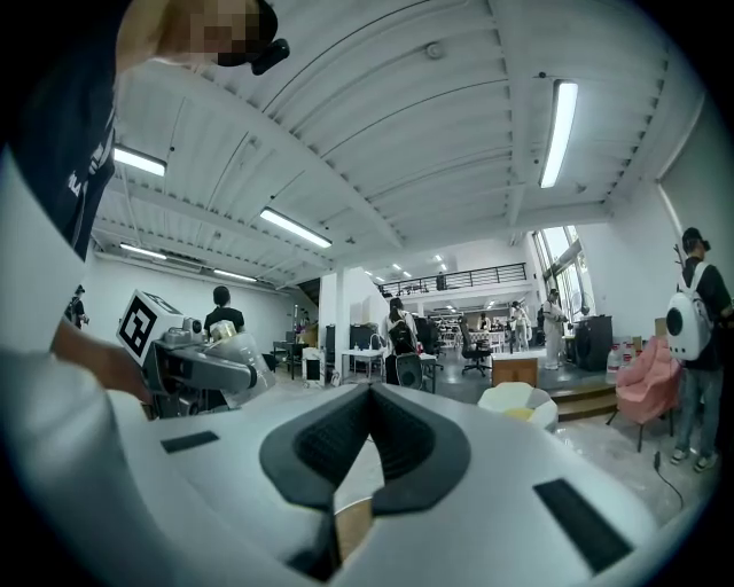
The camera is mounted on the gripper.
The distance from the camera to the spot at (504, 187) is 157 cm.
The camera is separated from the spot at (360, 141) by 136 cm.
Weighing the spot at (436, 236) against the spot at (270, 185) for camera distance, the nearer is the spot at (270, 185).
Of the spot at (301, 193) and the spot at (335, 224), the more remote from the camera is the spot at (335, 224).
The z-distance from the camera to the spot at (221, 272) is 373 cm.
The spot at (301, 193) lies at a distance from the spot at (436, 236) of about 234 cm.
